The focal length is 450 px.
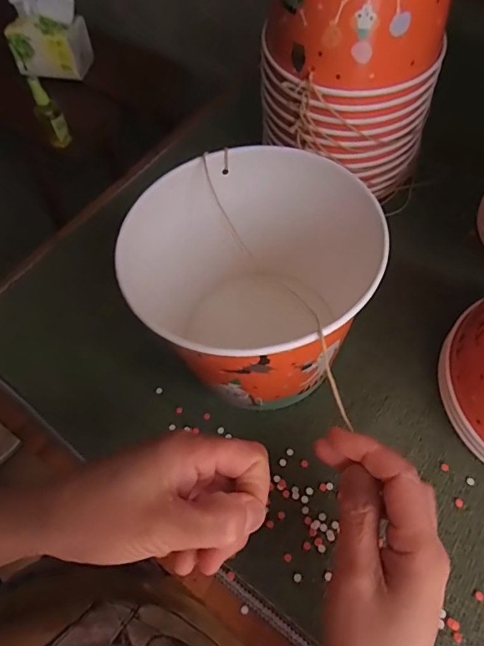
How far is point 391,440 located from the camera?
0.347 meters

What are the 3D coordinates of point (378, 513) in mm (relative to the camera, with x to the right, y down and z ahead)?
(72, 100, 233)

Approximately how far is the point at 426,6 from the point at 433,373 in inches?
10.90

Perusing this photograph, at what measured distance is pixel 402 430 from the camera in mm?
350

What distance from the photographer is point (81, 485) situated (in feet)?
0.689

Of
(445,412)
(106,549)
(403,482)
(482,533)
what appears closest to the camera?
(106,549)

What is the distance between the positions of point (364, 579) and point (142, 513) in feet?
0.364

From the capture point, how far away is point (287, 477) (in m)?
0.340

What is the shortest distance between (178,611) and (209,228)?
12.24 inches

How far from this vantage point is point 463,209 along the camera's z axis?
446 millimetres

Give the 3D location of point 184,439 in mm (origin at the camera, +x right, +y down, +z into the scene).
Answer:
(-28, 57, 221)

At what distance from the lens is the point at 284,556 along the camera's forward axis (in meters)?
0.312

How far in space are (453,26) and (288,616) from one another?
33.46 inches

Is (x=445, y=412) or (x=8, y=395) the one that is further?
(x=8, y=395)

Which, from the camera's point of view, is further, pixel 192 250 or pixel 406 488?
pixel 192 250

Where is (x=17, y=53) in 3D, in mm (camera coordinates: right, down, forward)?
(-452, -542, 956)

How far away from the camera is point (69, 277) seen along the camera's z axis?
520 mm

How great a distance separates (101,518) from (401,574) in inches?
5.65

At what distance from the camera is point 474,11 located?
27.70 inches

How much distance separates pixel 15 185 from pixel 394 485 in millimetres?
1864

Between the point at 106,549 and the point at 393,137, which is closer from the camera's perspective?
the point at 106,549

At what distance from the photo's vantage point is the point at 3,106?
1.554m

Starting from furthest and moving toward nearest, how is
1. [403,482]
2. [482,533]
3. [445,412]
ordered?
[445,412] > [482,533] > [403,482]
